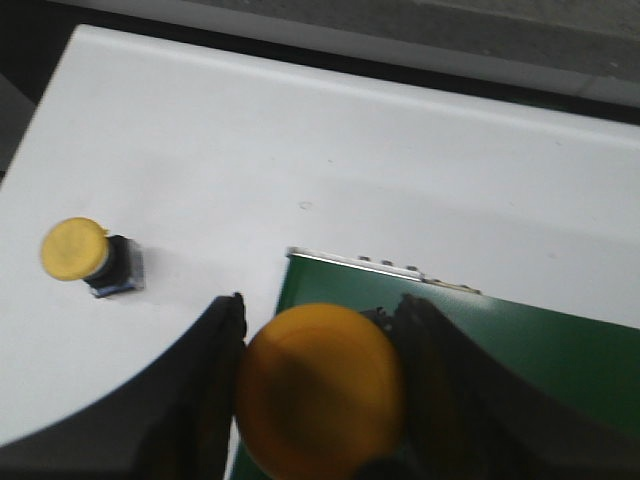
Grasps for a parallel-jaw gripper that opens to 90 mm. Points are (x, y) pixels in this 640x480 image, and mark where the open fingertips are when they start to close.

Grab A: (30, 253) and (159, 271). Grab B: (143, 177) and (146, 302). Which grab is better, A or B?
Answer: A

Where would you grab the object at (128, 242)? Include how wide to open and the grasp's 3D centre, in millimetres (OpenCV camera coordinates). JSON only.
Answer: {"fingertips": [[69, 303], [121, 217]], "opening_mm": 61, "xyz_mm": [-142, 26, 311]}

